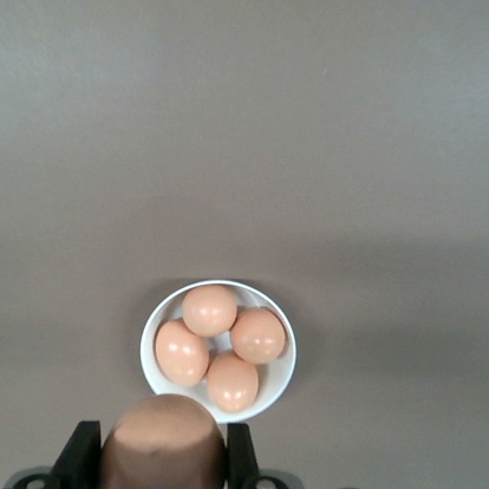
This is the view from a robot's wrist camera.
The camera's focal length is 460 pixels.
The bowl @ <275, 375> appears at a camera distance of 36.4 cm.
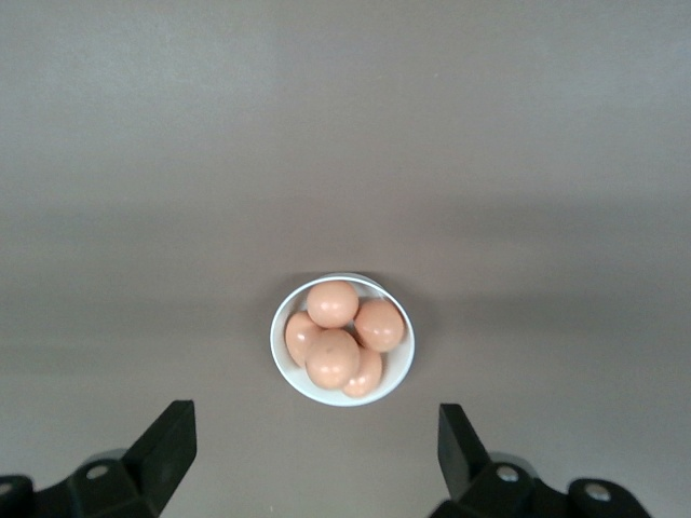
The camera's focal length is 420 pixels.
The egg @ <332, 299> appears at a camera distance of 32.7 cm.
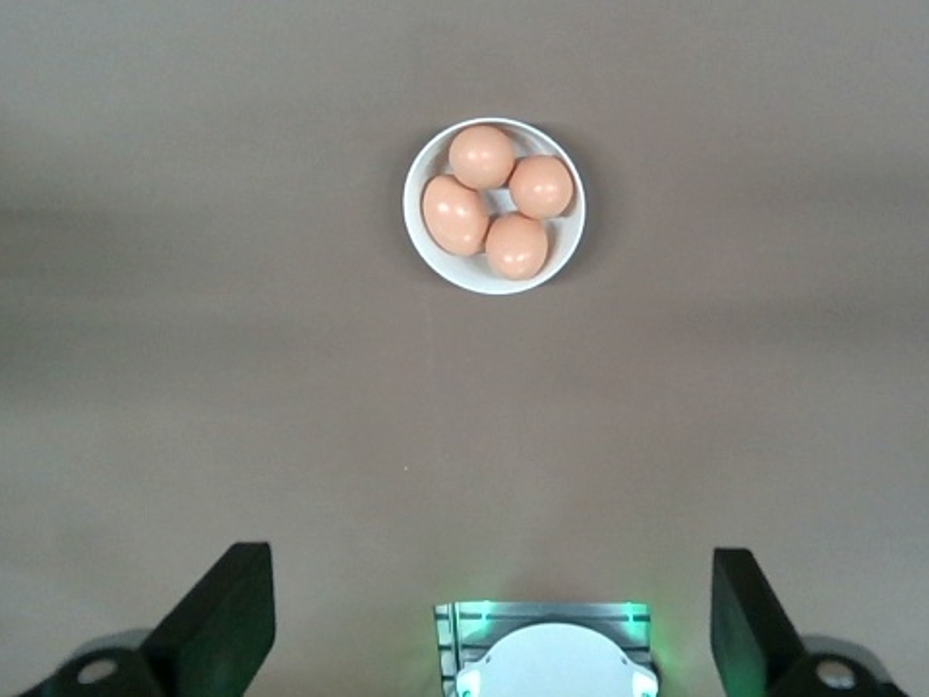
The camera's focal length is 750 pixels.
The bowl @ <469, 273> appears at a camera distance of 51.2 cm.
